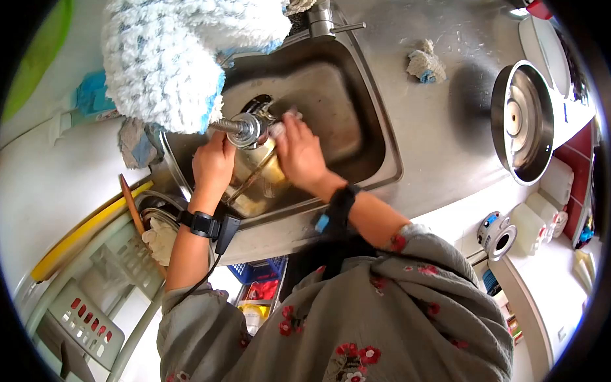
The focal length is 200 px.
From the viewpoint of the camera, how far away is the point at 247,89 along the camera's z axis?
1.683 feet

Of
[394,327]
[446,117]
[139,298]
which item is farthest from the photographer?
[139,298]

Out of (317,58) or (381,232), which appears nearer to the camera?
(381,232)

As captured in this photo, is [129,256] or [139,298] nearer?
[129,256]

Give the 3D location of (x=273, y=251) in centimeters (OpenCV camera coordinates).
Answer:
(-8.0, 15.2, 48.8)

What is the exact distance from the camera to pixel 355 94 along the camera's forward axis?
1.526 ft

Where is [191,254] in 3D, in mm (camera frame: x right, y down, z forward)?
(-172, 96, 260)

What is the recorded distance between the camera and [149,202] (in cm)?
43.0

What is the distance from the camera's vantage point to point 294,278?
410 millimetres

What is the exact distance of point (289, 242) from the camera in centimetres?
47.4

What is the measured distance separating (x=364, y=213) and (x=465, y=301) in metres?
0.194

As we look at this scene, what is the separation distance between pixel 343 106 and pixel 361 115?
0.173ft

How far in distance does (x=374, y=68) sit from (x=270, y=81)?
0.315m

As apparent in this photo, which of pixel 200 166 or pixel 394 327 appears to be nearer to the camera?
pixel 394 327

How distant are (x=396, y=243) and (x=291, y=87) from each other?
0.470 meters

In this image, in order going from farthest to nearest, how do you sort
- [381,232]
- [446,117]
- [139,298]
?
[139,298] > [446,117] > [381,232]

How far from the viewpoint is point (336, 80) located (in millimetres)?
463

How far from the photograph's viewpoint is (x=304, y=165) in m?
0.331

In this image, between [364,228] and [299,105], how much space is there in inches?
15.69

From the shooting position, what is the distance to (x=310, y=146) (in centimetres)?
35.6

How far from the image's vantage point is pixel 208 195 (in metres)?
0.282

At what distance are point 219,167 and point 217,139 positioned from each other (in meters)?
0.046

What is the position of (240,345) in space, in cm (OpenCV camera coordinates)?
(-8.6, 21.0, 20.3)
